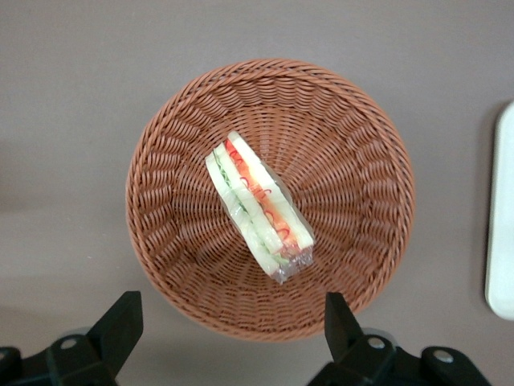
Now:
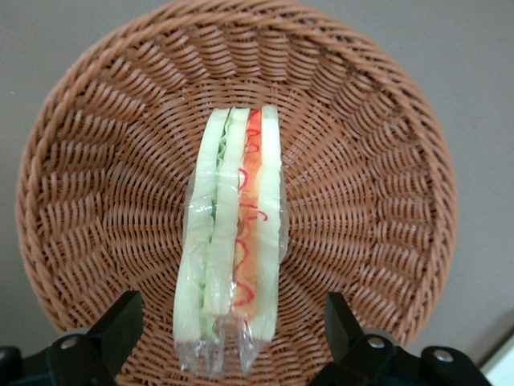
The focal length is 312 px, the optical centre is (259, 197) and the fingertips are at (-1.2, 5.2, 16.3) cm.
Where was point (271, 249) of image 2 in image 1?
[282, 203]
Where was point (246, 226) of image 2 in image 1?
[264, 202]
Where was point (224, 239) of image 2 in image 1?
[257, 215]
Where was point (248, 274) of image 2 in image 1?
[280, 223]
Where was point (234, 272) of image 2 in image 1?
[273, 227]
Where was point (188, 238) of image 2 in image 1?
[241, 228]
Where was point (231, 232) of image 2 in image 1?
[258, 210]
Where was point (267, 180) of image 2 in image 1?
[257, 172]
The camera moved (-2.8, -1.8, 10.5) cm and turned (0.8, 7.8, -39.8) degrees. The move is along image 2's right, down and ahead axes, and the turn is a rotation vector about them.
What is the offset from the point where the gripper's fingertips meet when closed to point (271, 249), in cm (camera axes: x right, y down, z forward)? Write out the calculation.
Same point in image 1: (282, 203)
Lens distortion: small
Corrected for the turn = (282, 203) rotated by (-0.8, -7.8, 39.8) degrees = (232, 206)
Parallax in y = 206 − 249 = -43 px
Pixels from centre = 206 − 197 = 9 px
Depth = (focal length × move down − pixels from centre × move ahead) / parallax = (312 × (-1.8) − 9 × 10.5) / (-43) = (-561.6 − 94.5) / (-43) = -656.1 / (-43) = 15.3 cm
Right of the camera = (x − centre x) × depth / focal length = (271 − 259) × 15.3 / 312 = 0.6 cm
Down from the camera = (y − centre y) × depth / focal length = (249 − 197) × 15.3 / 312 = 2.6 cm
From the fingertips = (right, down, depth) − fingertips = (0.6, 2.6, 15.3) − (-1.2, 5.2, 16.3) = (1.8, -2.6, -1.0) cm
Between the fingers? no
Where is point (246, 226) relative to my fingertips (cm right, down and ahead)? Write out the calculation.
Same point in image 1: (264, 202)
Lens distortion: small
Corrected for the turn = (264, 202) rotated by (-0.8, -7.8, 39.8) degrees = (219, 194)
Parallax in y = 194 − 226 = -32 px
Pixels from centre = 194 − 197 = -3 px
Depth = (focal length × move down − pixels from centre × move ahead) / parallax = (312 × (-1.8) − (-3) × 10.5) / (-32) = (-561.6 − (-31.5)) / (-32) = -530.1 / (-32) = 16.6 cm
Right of the camera = (x − centre x) × depth / focal length = (246 − 259) × 16.6 / 312 = -0.7 cm
Down from the camera = (y − centre y) × depth / focal length = (226 − 197) × 16.6 / 312 = 1.5 cm
From the fingertips = (right, down, depth) − fingertips = (-0.7, 1.5, 16.6) − (-1.2, 5.2, 16.3) = (0.5, -3.7, 0.3) cm
Between the fingers? no
